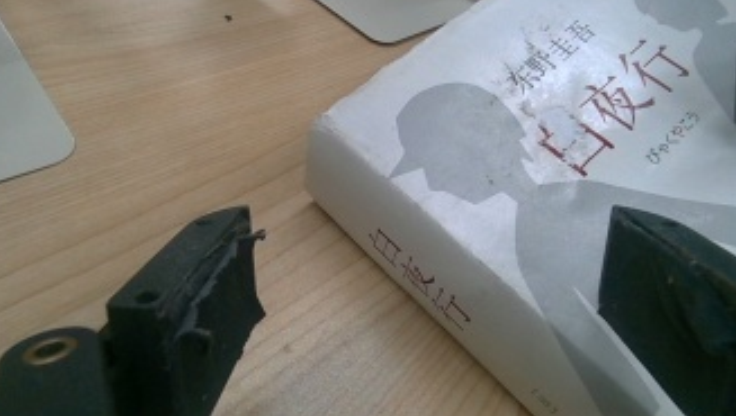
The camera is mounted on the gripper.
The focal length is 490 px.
Where along the depth axis is the point at (x=318, y=109), counting from the camera? A rough figure will do.
Answer: The distance between the lens and the point at (x=318, y=109) is 210 mm.
How much distance separates the camera from the point at (x=239, y=57)? A rough figure will do.
Answer: The point at (x=239, y=57) sits 224 mm from the camera.
farther from camera: the point at (x=579, y=178) than the point at (x=95, y=142)?
Answer: no
Ranking the point at (x=541, y=383) and the point at (x=131, y=147) by distance from the camera, which comes out farther?
Answer: Ranking the point at (x=541, y=383) and the point at (x=131, y=147) by depth, the farther comes out as the point at (x=131, y=147).
For this image, determine the depth of the point at (x=552, y=333). A rough figure will do.
Answer: By my estimate, the point at (x=552, y=333) is 119 mm from the camera.
